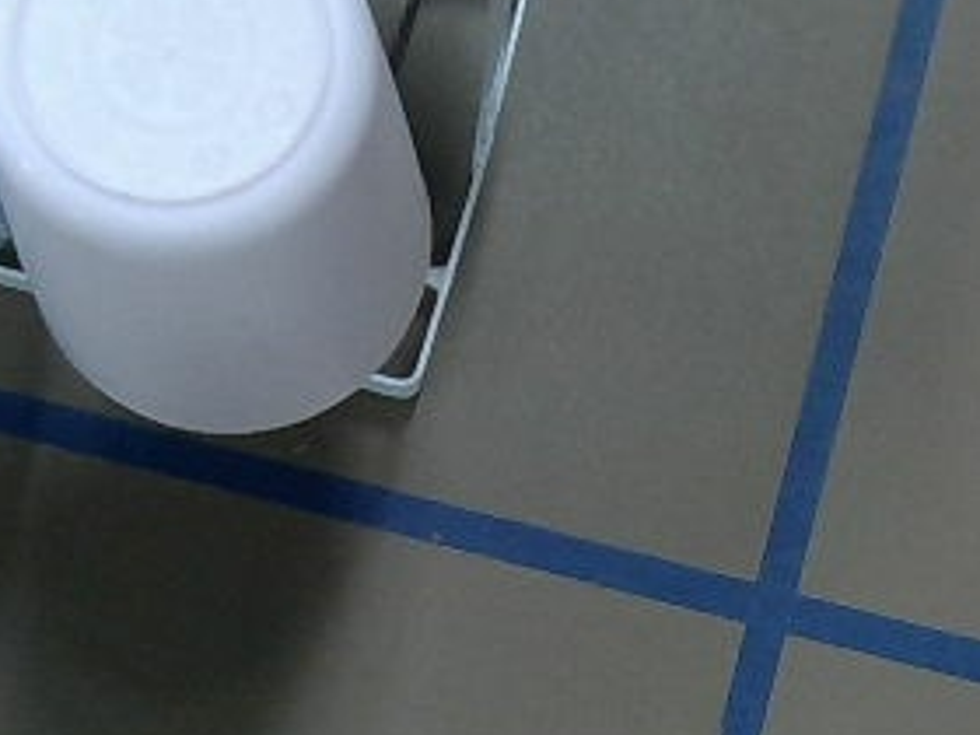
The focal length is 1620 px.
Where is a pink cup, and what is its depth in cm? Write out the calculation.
Position in the image: (204, 138)
Opposite edges: (6, 210), (397, 92)
Size in pixels = √((397 − 6)² + (210 − 92)²) = 408 px
Actual size ≈ 5.9 cm
Distance = focal length × actual size ÷ size in pixels = 1620 × 5.9 ÷ 408 = 23.4 cm
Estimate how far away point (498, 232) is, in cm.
38.7
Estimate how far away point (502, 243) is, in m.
0.387
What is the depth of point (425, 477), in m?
0.384
